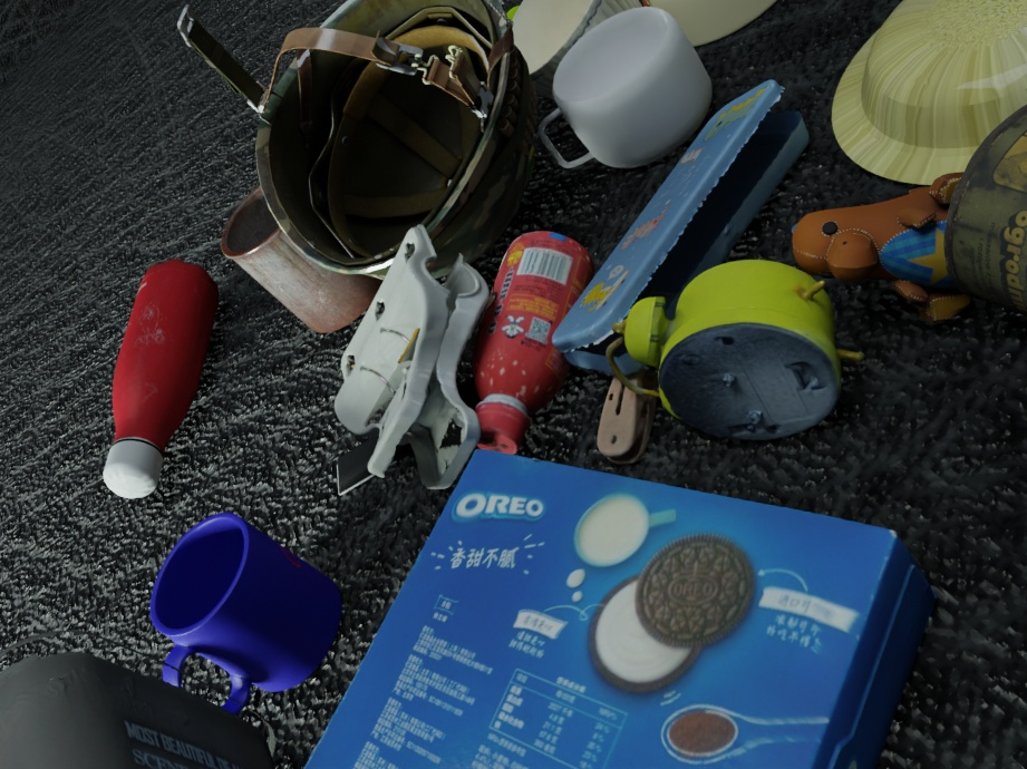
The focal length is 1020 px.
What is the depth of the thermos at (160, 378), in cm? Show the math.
Edge pixels: (185, 262), (125, 499)
Real span parallel to the image plane ≈ 21.2 cm
Span in the image = √((185 − 125)² + (499 − 262)²) = 244 px
Depth = focal length × real span / span in the image = 1020 × 21.2 / 244 = 88.6 cm
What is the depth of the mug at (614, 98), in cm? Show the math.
Edge pixels: (552, 88), (712, 88)
Real span parallel to the image plane ≈ 10.9 cm
Span in the image = 712 − 552 = 160 px
Depth = focal length × real span / span in the image = 1020 × 10.9 / 160 = 69.5 cm
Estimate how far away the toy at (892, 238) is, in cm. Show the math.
Edge pixels: (794, 228), (970, 300)
Real span parallel to the image plane ≈ 9.3 cm
Span in the image = √((970 − 794)² + (300 − 228)²) = 190 px
Depth = focal length × real span / span in the image = 1020 × 9.3 / 190 = 49.9 cm
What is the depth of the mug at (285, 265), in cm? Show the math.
Edge pixels: (229, 216), (360, 316)
Real span parallel to the image plane ≈ 13.4 cm
Span in the image = √((360 − 229)² + (316 − 216)²) = 165 px
Depth = focal length × real span / span in the image = 1020 × 13.4 / 165 = 82.8 cm
